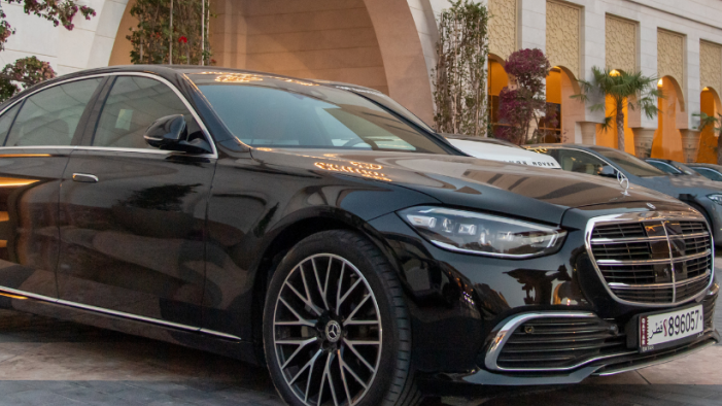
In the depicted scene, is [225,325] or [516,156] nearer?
[225,325]

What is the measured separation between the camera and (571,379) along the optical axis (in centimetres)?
296

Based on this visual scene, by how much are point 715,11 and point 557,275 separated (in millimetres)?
35459

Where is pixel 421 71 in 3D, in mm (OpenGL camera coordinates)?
(1361, 2939, -19222)

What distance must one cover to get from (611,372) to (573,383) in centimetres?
20

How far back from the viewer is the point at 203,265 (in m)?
3.60

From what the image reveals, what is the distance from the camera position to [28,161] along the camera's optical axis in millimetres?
4546

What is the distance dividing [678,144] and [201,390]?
37138 millimetres

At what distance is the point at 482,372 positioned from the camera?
2933 millimetres

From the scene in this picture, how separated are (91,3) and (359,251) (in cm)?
929

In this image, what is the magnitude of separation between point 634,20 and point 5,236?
28730mm

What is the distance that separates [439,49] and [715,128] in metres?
20.5

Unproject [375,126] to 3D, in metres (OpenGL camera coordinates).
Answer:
(0.07, 0.38, -4.25)

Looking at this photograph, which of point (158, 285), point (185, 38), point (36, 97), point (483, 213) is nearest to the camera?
point (483, 213)

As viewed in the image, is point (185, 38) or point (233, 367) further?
point (185, 38)

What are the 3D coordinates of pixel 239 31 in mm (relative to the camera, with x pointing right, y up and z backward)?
(-3002, 4247, -21468)

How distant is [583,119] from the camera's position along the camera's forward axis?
2764 centimetres

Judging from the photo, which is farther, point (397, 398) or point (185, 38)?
point (185, 38)

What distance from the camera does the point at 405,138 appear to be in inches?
167

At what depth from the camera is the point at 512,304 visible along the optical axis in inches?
115

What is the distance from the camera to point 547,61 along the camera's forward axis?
21.6 metres

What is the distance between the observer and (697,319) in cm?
350

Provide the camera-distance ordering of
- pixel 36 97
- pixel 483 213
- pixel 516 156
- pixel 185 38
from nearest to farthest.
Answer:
pixel 483 213
pixel 36 97
pixel 516 156
pixel 185 38
